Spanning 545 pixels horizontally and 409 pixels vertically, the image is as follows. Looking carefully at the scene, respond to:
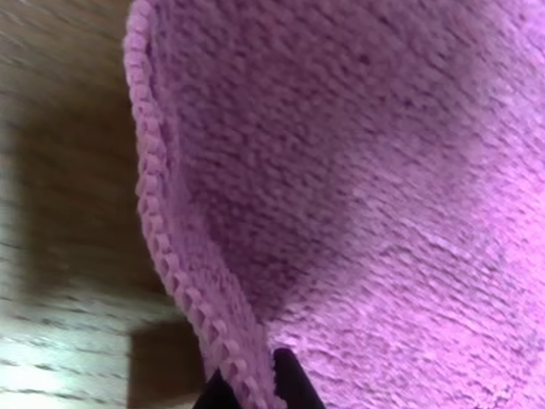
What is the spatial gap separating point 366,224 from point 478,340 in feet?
0.193

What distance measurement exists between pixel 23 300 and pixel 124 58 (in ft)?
0.170

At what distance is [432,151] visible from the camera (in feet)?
0.366

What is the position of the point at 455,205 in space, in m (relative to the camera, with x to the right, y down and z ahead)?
(0.046, 0.000, 0.120)

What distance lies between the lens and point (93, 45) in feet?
0.268

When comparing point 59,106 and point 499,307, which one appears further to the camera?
point 499,307

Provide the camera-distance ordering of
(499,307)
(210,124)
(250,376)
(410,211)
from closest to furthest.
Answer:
(250,376) → (210,124) → (410,211) → (499,307)

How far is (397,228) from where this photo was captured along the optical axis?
11.6cm

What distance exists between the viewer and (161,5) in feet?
0.267

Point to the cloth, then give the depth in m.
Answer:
[441, 162], 0.114 m

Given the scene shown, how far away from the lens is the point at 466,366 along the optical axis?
14.1 centimetres

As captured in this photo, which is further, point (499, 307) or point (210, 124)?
point (499, 307)

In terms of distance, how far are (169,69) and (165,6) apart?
0.011 meters

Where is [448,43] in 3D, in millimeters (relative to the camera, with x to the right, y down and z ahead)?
(38, -35, 103)

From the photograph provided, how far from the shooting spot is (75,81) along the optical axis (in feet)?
0.270

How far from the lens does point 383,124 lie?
10.4cm

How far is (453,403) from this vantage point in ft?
0.472

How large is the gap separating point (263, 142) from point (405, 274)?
0.177 ft
